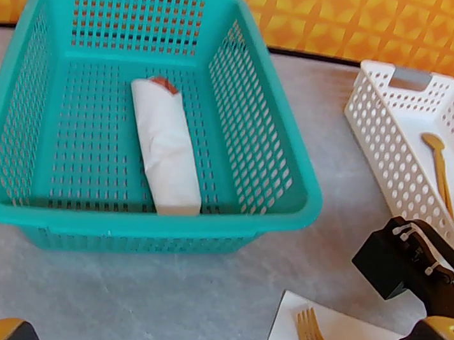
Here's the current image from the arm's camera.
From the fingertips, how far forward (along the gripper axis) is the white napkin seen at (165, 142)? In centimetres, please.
31.1

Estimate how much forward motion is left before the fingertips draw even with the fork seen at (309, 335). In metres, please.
0.155

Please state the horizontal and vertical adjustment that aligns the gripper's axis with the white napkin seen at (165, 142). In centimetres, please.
left: 2.7; down: 12.2

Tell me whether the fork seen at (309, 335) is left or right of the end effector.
right

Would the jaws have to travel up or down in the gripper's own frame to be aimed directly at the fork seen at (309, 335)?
down

